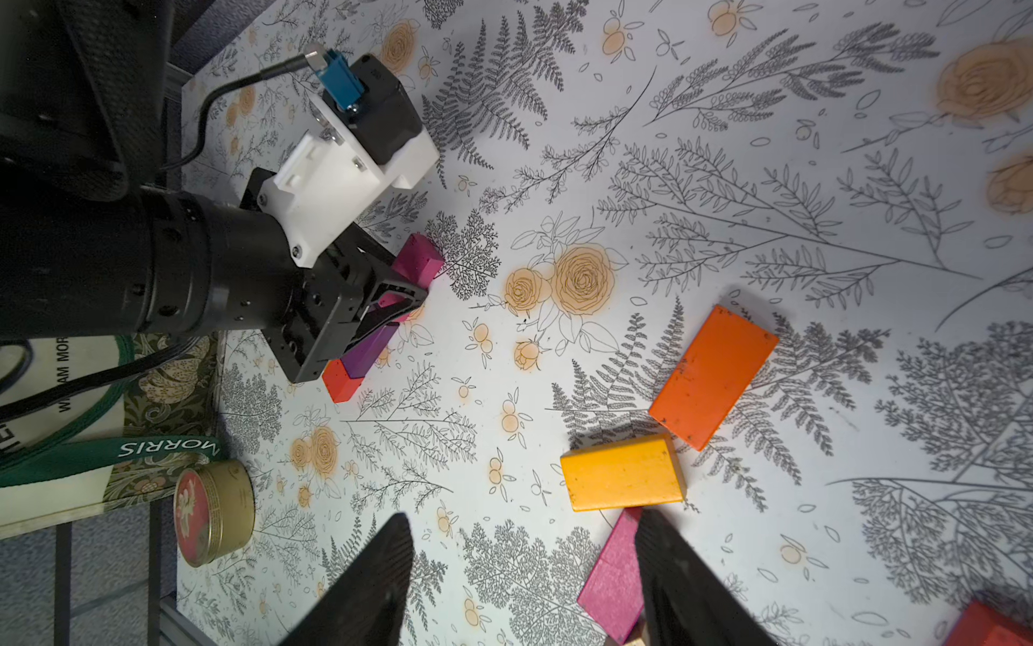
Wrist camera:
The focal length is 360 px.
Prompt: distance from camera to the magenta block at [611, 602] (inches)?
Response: Somewhere near 7.5in.

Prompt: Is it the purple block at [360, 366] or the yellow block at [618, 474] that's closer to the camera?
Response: It's the yellow block.

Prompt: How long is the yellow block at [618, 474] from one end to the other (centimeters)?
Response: Looks like 6.1cm.

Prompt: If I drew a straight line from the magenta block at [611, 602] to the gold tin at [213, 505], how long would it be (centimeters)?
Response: Straight line: 41.2cm.

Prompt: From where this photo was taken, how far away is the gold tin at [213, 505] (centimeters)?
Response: Around 37.5cm.

